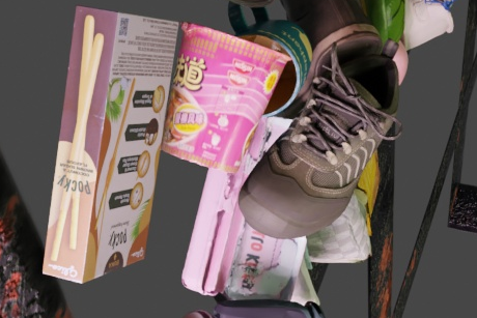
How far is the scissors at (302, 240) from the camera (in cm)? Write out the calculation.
Edge pixels: (281, 119), (306, 272)
Actual span parallel to the image plane ≈ 17.7 cm
Apparent span = √((306 - 281)² + (272 - 119)²) = 155 px
Focal length ≈ 950 px
Depth = focal length · actual span / apparent span = 950 · 17.7 / 155 = 108.5 cm
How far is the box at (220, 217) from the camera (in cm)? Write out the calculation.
Edge pixels: (278, 117), (235, 298)
Actual span parallel to the image plane ≈ 19.3 cm
Apparent span = √((278 - 235)² + (298 - 117)²) = 186 px
Depth = focal length · actual span / apparent span = 950 · 19.3 / 186 = 98.6 cm
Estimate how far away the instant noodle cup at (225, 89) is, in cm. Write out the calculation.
Edge pixels: (237, 36), (195, 164)
Actual span parallel to the image plane ≈ 11.3 cm
Apparent span = √((237 - 195)² + (164 - 36)²) = 135 px
Depth = focal length · actual span / apparent span = 950 · 11.3 / 135 = 79.5 cm
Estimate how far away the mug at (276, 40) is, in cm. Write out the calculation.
Edge pixels: (250, 8), (292, 117)
Actual span parallel to the image plane ≈ 11.2 cm
Apparent span = √((292 - 250)² + (117 - 8)²) = 117 px
Depth = focal length · actual span / apparent span = 950 · 11.2 / 117 = 90.9 cm
